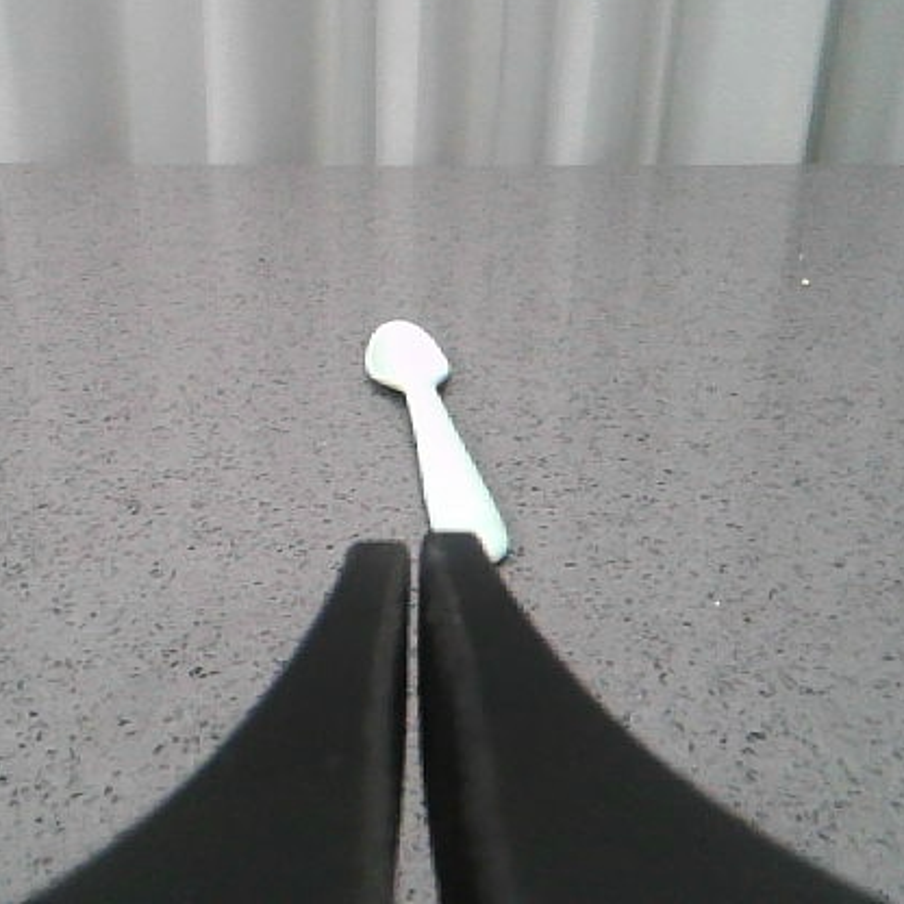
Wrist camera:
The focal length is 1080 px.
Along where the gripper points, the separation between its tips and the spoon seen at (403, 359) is 11.6 inches.
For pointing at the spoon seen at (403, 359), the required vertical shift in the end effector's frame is down.
